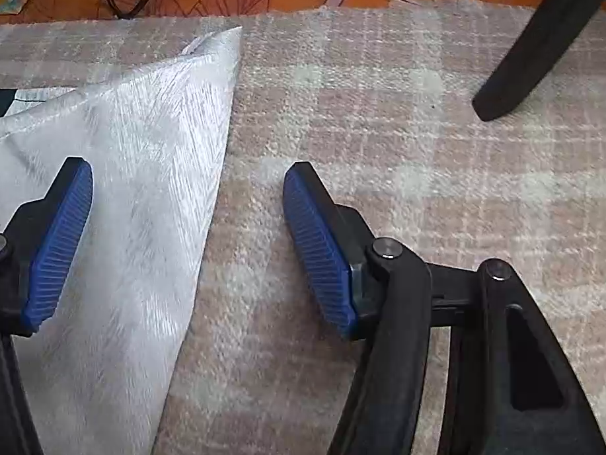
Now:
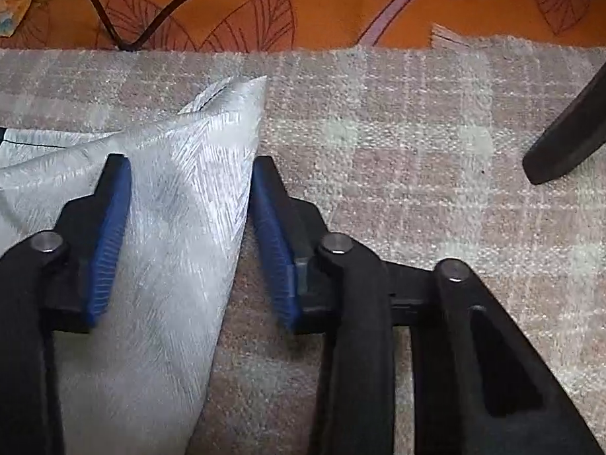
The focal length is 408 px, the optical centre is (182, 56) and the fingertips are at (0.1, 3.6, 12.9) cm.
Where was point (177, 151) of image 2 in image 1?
[166, 86]
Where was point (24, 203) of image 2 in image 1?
[31, 142]
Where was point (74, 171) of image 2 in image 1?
[70, 108]
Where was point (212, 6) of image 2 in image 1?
out of view
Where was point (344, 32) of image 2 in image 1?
out of view
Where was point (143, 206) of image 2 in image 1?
[133, 134]
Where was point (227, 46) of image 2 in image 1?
[211, 11]
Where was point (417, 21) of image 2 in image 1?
out of view
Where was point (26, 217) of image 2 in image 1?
[32, 154]
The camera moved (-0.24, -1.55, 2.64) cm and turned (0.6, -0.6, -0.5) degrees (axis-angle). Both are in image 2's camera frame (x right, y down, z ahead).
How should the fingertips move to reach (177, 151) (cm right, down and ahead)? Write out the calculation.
Same point in image 1: (166, 86)
Lens distortion: small
Without the rotation = (166, 86) rotated by (-0.6, 0.6, 0.5) degrees = (170, 90)
Disparity in y = 90 - 151 = -61 px
Pixels from centre = 90 - 56 = 34 px
Depth = (focal length * move down - pixels from centre * move ahead) / disparity = (408 * (-1.55) - 34 * 2.64) / (-61) = (-632.4 - 89.76) / (-61) = -722.16 / (-61) = 11.8 cm
Right of the camera = (x - centre x) * depth / focal length = (177 - 182) * 11.8 / 408 = -0.1 cm
Down from the camera = (y - centre y) * depth / focal length = (151 - 56) * 11.8 / 408 = 2.7 cm
Offset = (right, down, depth) - fingertips = (-0.1, 2.7, 11.8) - (0.1, 3.6, 12.9) = (-0.2, -0.9, -1.1) cm
Between the fingers? maybe
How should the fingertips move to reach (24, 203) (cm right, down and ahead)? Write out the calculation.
Same point in image 1: (31, 142)
Lens distortion: too large to triangulate
Estimated depth: about 13.5 cm
Right of the camera: about -5.8 cm
Down from the camera: about 5.4 cm
Offset = (right, down, depth) - fingertips = (-5.8, 5.4, 13.5) - (0.1, 3.6, 12.9) = (-5.9, 1.8, 0.6) cm
Between the fingers? no
